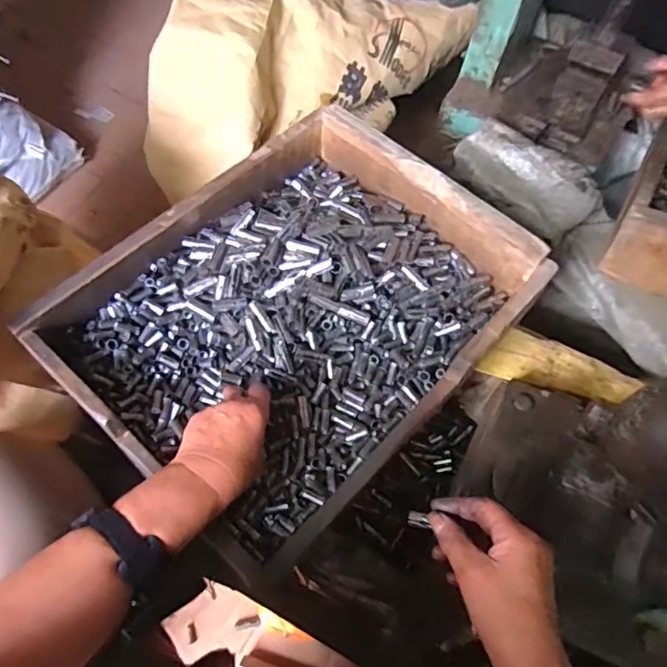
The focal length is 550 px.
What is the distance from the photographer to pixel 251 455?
0.48 m

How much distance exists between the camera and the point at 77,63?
4.458 ft

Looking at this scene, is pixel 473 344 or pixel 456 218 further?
pixel 456 218

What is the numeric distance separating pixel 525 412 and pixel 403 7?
76.4 centimetres

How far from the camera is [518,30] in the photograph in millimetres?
769

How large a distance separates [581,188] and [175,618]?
82.5 centimetres

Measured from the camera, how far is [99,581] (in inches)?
14.73

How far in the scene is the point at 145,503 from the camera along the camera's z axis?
1.365 ft

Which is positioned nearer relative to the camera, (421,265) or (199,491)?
(199,491)

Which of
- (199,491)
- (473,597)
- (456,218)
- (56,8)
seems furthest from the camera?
(56,8)

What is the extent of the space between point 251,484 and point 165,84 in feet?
2.17

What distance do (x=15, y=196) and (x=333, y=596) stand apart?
542 millimetres

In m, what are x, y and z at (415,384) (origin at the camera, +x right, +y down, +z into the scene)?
(0.085, 0.056, 0.597)

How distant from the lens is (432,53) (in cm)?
98.9

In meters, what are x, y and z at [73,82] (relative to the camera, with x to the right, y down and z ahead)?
(-0.621, -0.590, 1.305)

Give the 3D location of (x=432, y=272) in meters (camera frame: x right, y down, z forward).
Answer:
(0.111, -0.067, 0.653)

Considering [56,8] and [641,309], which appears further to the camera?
[56,8]

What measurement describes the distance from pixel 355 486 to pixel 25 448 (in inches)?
11.67

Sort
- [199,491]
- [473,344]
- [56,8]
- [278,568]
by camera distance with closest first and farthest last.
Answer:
[199,491] → [278,568] → [473,344] → [56,8]

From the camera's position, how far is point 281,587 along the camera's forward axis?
479 mm

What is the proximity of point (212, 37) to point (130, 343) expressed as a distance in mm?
529

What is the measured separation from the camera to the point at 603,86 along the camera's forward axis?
2.403ft

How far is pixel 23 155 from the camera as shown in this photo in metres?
1.11
